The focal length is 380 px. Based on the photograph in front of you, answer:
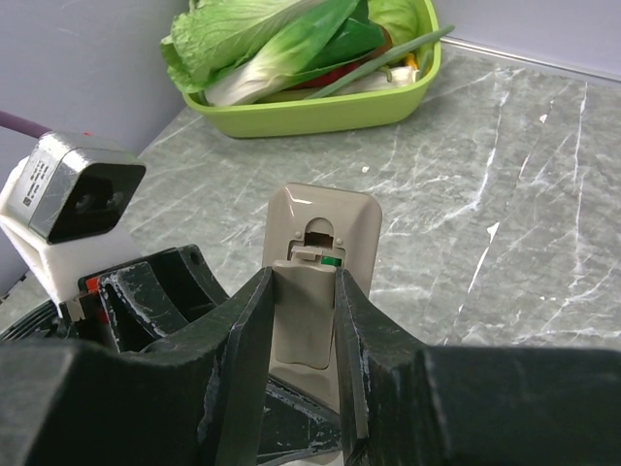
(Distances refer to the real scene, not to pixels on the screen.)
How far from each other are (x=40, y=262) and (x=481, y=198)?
1.468 feet

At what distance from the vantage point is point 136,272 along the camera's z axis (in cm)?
16.1

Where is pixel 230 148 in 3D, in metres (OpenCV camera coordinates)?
(-0.130, -0.124, 0.570)

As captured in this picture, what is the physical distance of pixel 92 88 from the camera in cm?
52.5

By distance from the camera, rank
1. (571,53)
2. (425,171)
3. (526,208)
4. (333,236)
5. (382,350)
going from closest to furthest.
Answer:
(382,350) → (333,236) → (526,208) → (425,171) → (571,53)

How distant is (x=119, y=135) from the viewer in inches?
23.03

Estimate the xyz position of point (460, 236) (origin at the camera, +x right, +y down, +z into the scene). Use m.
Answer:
(0.167, 0.007, 0.447)

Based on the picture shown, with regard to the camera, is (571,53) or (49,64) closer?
(49,64)

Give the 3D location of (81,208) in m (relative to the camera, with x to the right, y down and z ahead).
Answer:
(-0.099, -0.009, 0.158)

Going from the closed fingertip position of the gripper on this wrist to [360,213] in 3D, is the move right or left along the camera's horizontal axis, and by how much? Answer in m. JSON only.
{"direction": "right", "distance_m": 0.023}

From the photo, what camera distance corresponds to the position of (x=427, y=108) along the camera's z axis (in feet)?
1.81

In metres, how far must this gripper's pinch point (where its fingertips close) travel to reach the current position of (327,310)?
0.02

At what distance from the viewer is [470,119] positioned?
1.741 ft

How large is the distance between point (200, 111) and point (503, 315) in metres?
0.44

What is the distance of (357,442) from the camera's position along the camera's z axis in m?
0.07

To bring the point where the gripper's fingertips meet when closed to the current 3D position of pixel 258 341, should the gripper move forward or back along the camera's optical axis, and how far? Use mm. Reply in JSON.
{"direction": "back", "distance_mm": 44}

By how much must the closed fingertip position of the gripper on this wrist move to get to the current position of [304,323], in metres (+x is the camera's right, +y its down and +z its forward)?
(0.000, 0.020, 0.008)

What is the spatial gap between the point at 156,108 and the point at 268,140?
0.21m

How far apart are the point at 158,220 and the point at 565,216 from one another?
513 mm

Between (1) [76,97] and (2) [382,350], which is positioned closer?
(2) [382,350]

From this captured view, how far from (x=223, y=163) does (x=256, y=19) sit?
19.5 centimetres

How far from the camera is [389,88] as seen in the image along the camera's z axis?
18.59 inches

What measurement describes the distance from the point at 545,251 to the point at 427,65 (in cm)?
27.5

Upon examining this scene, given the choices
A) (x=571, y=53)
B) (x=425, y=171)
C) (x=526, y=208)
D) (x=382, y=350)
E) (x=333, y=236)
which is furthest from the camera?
(x=571, y=53)

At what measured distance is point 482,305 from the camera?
0.40m

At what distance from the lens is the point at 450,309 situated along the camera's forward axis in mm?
406

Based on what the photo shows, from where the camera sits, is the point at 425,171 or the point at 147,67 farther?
the point at 147,67
